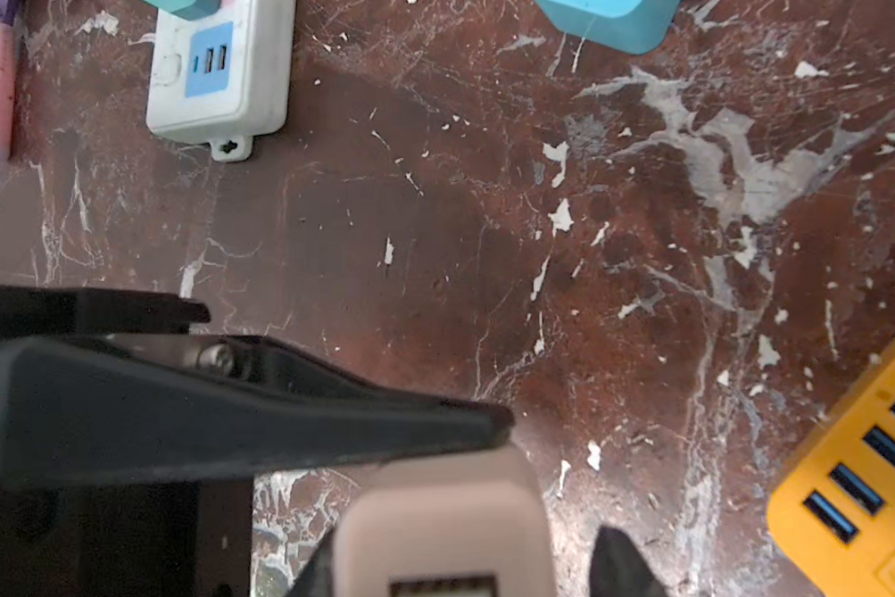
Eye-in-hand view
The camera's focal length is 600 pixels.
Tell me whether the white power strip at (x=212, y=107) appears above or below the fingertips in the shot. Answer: Above
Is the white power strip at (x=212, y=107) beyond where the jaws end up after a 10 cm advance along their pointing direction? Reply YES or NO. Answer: YES
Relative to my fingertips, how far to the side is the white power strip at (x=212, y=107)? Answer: Left: 131 mm
